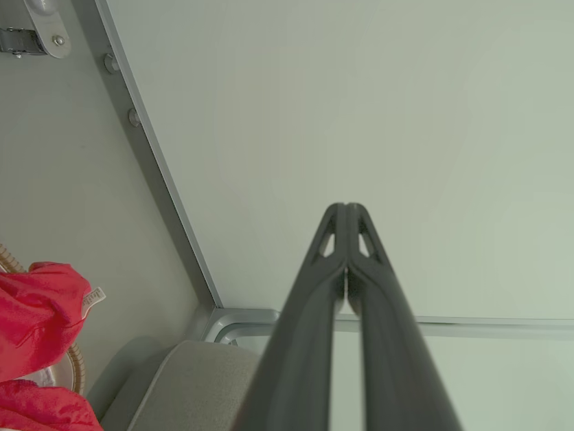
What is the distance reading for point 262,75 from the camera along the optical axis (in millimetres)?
568

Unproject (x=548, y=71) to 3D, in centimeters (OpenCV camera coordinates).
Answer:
(39.6, -21.9, 43.8)

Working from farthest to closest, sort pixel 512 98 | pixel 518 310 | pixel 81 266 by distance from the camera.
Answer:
pixel 518 310, pixel 81 266, pixel 512 98

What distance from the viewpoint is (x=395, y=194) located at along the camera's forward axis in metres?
0.645

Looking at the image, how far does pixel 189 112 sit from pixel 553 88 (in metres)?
0.621

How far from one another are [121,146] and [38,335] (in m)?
0.433

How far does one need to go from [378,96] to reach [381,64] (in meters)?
0.053

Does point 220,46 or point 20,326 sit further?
point 220,46

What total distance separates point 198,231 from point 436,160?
556 mm

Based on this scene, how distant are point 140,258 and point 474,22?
0.782 meters

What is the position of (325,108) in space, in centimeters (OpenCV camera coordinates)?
(6.8, -18.8, 57.7)

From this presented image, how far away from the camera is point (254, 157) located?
669 mm

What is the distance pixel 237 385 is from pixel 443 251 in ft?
1.601

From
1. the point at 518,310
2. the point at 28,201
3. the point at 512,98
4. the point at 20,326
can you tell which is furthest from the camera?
the point at 518,310

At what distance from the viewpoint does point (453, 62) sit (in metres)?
0.473

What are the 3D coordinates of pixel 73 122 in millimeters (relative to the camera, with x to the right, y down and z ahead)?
(-365, -160, 614)

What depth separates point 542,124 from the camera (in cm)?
48.5

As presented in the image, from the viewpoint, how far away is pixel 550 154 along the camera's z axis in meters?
0.508

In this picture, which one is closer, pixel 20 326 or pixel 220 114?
pixel 20 326

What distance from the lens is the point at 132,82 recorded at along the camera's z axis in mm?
635

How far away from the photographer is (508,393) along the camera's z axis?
0.963 metres

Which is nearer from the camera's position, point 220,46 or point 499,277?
point 220,46

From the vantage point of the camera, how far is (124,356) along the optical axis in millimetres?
745
